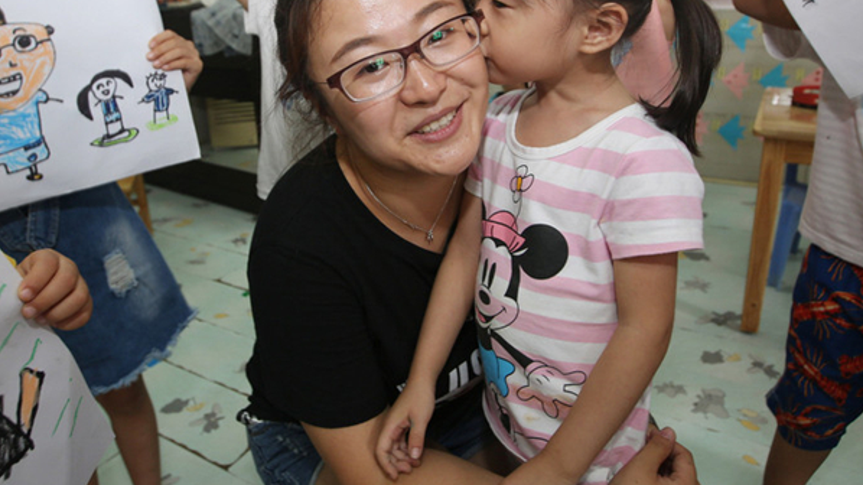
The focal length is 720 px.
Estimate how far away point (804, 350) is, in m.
0.75
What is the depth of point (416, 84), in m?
0.55
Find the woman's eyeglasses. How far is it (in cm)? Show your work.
Pixel: (397, 59)
Edges: (334, 88), (479, 28)
Size in the image = √((479 - 334)² + (88 - 28)²) = 157 px
Actual size ≈ 12.2 cm
Distance = focal length × actual size / size in the image = 720 × 12.2 / 157 = 55.9 cm
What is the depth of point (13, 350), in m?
0.50
